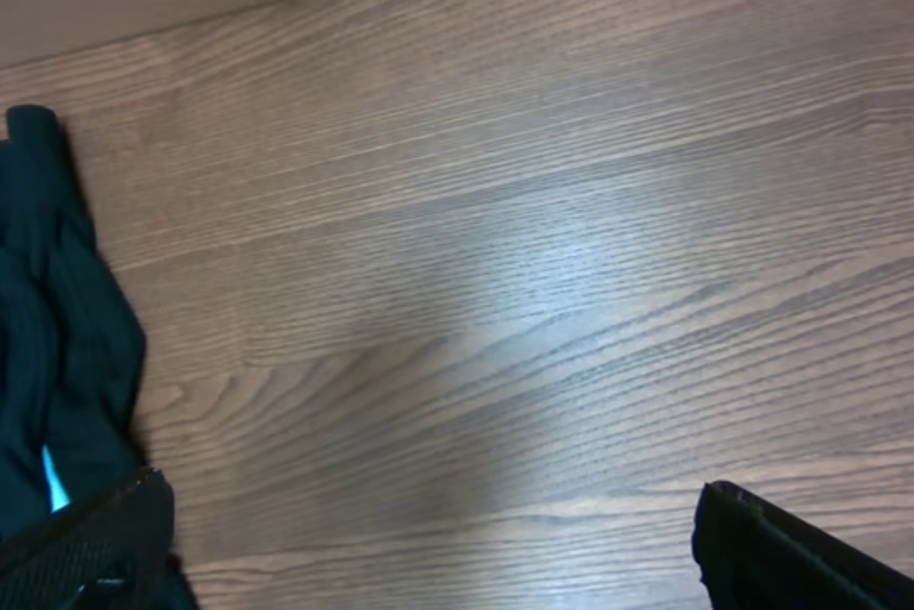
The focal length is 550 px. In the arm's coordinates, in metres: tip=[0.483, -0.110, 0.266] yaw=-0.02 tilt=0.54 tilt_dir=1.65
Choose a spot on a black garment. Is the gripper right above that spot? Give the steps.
Black garment: pixel (19, 341)
Spot straight below the gripper: (460, 389)
Gap right in the image ~ -0.282 m
Gap up in the image ~ 0.028 m
Image right, in the arm's axes = (cos(yaw), sin(yaw)) = (cos(-0.02), sin(-0.02)) = (1.000, -0.020)
Image up, in the arm's axes = (-sin(yaw), cos(yaw)) = (0.020, 1.000)
Move = gap right * image right + gap up * image up = -0.282 * (1.000, -0.020) + 0.028 * (0.020, 1.000) = (-0.281, 0.034) m
New position = tip + move = (0.483, -0.110) + (-0.281, 0.034) = (0.202, -0.076) m
Distance to move = sqrt((-0.281)**2 + 0.034**2) = 0.283 m
Lined up (within 0.02 m)? 0.283 >= 0.02, so no
